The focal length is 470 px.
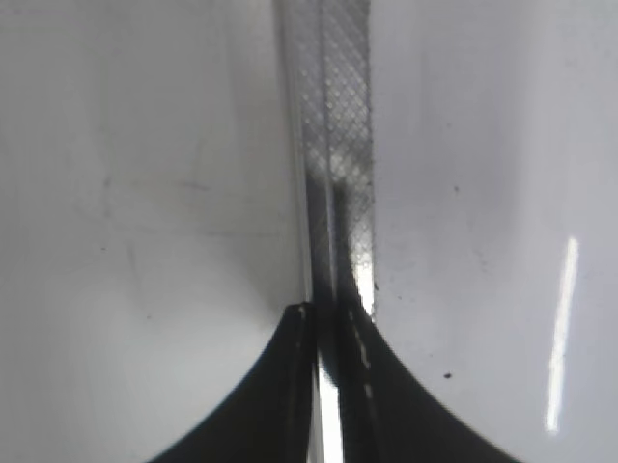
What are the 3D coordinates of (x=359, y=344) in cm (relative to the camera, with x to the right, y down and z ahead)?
(1.0, 2.6, 9.7)

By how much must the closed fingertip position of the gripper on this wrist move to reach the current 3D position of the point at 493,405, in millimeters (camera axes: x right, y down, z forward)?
(46, 15, 8)

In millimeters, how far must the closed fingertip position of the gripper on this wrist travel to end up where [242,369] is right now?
21

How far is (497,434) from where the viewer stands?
132 mm

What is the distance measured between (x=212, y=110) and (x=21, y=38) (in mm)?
40

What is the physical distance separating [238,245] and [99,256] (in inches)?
1.25

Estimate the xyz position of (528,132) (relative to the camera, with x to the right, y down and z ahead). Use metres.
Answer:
(0.048, -0.018, 0.105)

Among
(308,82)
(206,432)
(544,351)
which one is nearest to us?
(206,432)

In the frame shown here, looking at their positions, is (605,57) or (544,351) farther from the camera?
(544,351)

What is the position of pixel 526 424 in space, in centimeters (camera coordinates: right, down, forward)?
(6.0, 5.7, 13.1)

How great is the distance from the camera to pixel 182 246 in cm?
10.8

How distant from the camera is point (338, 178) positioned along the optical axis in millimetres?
102

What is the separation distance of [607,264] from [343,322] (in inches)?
2.66

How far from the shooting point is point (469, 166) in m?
0.106

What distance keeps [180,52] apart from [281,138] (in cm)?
2.6

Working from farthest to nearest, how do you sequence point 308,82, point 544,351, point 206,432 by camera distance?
point 544,351
point 308,82
point 206,432

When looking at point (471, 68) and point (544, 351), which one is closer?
point (471, 68)

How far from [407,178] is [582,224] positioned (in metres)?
0.045

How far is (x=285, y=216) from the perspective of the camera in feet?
0.348

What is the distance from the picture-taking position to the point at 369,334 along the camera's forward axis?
10.3 cm

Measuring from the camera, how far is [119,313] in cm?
11.3

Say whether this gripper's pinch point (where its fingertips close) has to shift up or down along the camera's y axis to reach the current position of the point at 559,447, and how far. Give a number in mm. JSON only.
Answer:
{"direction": "down", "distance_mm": 30}

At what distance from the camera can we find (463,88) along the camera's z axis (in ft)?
0.328

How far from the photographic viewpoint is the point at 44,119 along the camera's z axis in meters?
0.100

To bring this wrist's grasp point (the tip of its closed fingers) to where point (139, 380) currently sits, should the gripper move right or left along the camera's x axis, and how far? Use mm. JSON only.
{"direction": "left", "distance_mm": 46}

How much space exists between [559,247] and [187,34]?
9.6 centimetres
